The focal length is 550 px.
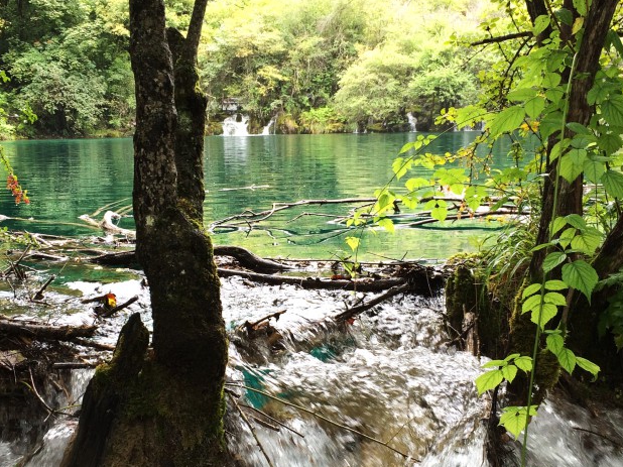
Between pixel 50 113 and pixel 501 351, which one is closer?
pixel 501 351

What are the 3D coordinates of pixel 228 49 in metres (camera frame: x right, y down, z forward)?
(-6.47, -13.98, 42.59)

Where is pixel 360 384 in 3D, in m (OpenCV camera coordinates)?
(0.37, 1.17, 4.18)

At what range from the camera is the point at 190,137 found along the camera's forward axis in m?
2.81

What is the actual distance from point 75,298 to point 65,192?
994cm

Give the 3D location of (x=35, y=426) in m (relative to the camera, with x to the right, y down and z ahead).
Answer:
(-1.83, 1.28, 3.42)

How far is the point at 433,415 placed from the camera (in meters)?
3.86

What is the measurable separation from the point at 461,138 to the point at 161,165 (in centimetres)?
3403

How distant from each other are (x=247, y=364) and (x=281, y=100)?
41.7 m

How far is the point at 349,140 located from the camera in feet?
113

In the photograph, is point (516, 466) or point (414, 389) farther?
point (414, 389)

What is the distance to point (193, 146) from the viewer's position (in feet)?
9.20

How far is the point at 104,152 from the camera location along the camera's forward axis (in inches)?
1067

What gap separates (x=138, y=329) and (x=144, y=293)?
3.02m

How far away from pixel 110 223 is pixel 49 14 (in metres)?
37.1

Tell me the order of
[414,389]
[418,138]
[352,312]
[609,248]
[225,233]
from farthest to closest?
[225,233] → [352,312] → [414,389] → [609,248] → [418,138]

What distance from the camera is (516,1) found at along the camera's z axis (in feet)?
13.6

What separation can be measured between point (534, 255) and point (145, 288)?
177 inches

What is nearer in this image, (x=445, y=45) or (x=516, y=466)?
(x=516, y=466)

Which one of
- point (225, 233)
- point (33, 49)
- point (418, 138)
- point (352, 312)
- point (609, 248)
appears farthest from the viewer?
point (33, 49)

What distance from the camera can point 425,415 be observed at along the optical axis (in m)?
3.86

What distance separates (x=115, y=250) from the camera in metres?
7.12

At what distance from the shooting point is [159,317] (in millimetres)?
2695
